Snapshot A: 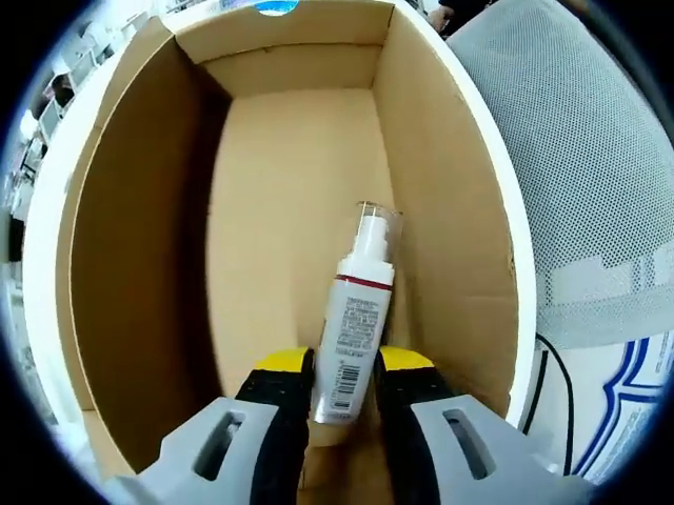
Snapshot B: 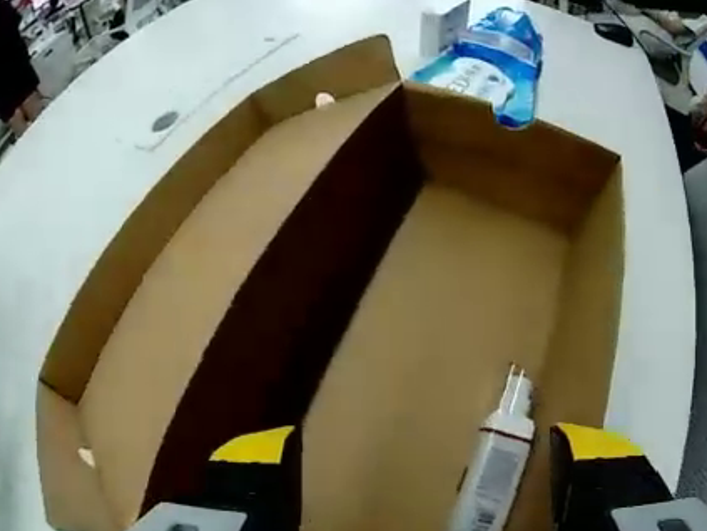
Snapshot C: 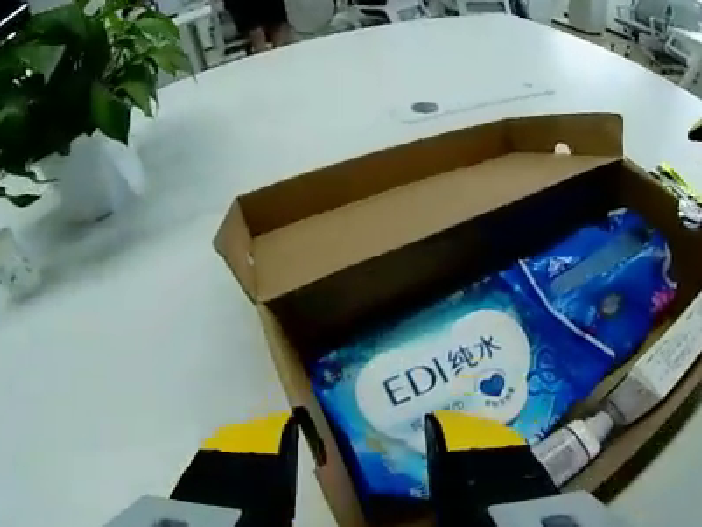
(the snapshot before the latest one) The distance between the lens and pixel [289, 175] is 18.9 cm.
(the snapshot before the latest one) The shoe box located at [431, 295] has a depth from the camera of 22.6 cm.
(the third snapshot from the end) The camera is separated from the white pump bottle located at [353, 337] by 9.7 cm.
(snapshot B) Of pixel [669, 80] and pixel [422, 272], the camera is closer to pixel [422, 272].
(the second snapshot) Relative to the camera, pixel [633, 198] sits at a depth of 25.7 cm.
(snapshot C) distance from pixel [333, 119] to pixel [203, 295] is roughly 32.0 cm
